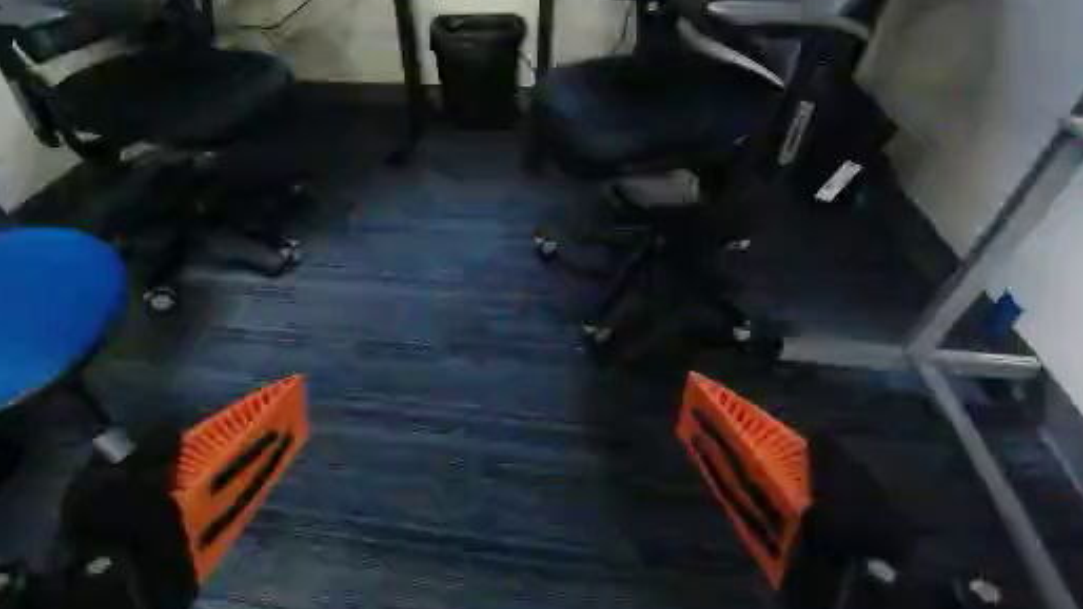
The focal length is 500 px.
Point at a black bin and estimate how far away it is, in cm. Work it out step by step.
Pixel: (475, 47)
Edges: (439, 71), (517, 71)
Size in the image = 517 − 439 = 78 px
Physical size ≈ 30.9 cm
Depth = focal length × physical size ÷ size in the image = 500 × 30.9 ÷ 78 = 198.1 cm
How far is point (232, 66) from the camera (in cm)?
129.4
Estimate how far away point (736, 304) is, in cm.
131.9
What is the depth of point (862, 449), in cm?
102.1
